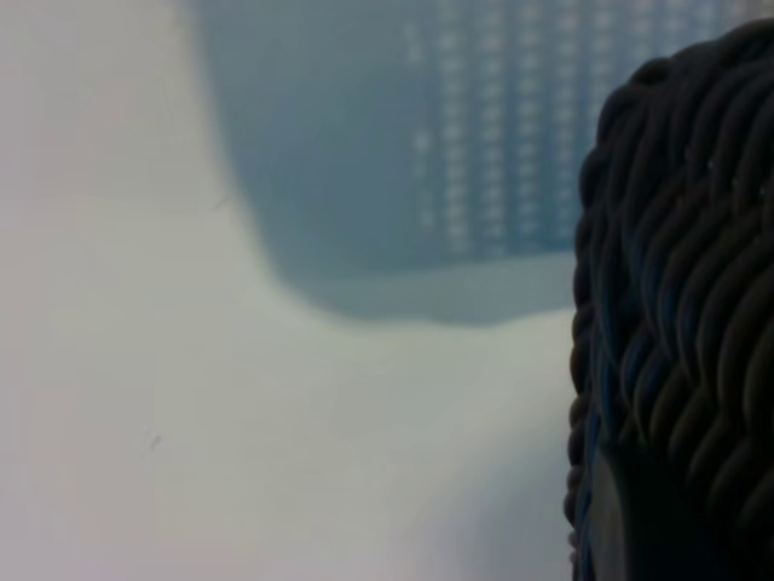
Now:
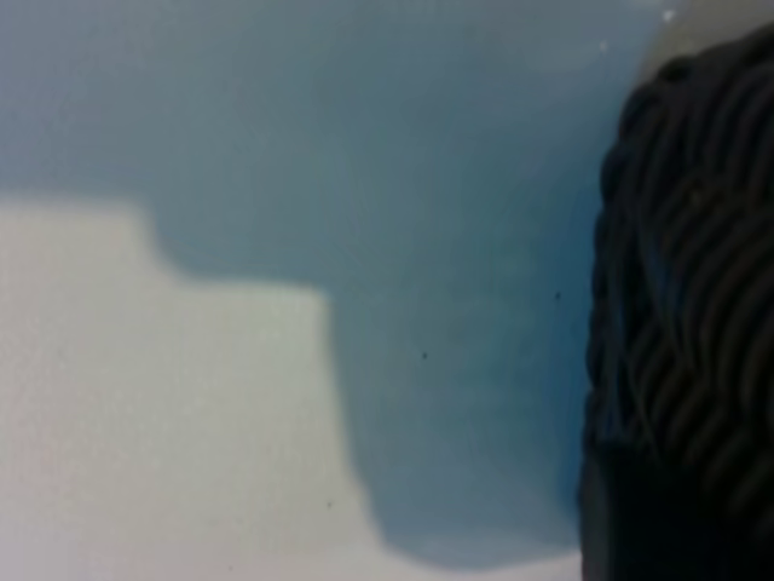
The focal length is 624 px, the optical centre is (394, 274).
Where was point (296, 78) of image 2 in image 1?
out of view
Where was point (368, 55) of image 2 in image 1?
out of view
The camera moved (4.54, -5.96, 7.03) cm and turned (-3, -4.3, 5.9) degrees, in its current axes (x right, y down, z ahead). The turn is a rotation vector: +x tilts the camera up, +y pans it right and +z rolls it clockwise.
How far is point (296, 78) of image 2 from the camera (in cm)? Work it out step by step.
Same point in image 1: out of view, so can't triangulate
Estimated depth ≈ 10.5 cm
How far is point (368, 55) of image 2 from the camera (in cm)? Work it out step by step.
Same point in image 1: out of view, so can't triangulate
Estimated depth ≈ 10.6 cm
